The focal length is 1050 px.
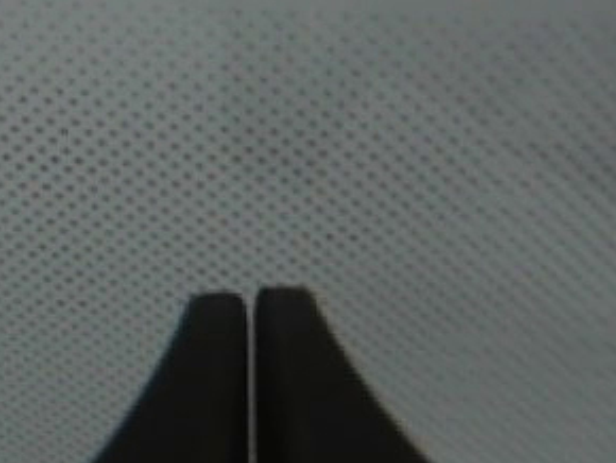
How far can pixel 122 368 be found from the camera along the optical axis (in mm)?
248

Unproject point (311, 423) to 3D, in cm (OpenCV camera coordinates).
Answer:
(0.0, 1.6, 9.1)

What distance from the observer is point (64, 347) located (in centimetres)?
24.4

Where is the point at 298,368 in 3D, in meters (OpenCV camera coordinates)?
(-0.001, 0.013, 0.100)

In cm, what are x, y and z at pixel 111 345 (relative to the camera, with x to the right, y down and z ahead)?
(-4.5, 2.6, 24.5)

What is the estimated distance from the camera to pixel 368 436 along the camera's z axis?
90 millimetres

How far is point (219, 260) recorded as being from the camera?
242 millimetres

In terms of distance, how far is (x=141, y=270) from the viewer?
0.783 ft

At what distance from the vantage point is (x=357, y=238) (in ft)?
0.800

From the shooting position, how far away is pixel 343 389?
0.097 m

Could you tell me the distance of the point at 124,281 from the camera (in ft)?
0.785

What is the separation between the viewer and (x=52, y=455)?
0.840 ft
